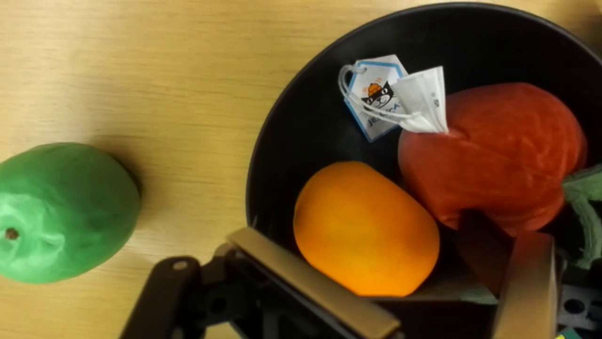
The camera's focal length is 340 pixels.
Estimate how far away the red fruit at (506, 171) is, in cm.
14.6
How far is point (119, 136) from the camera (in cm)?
22.5
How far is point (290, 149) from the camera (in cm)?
18.9
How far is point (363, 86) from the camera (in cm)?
18.0
